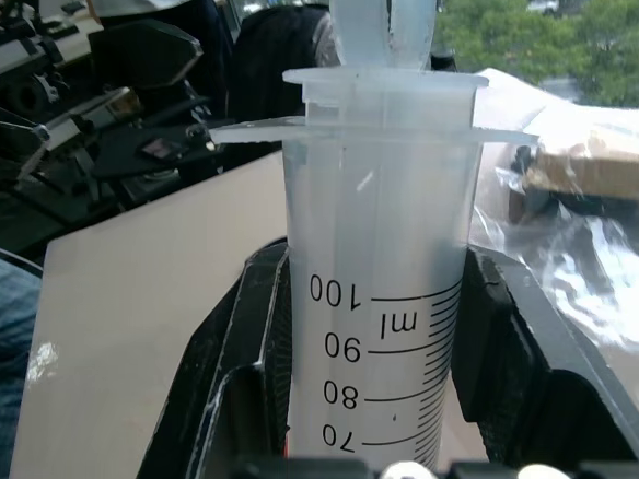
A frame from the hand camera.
Is the barrel more distant from the camera than 4 cm?
=> Yes.
In this image, is point (326, 206) over 4 cm away from the camera?
=> Yes.
If I'm looking through this camera, how far away is point (409, 255)? I need it in centimeters. A rough figure will do.
=> 7 cm.
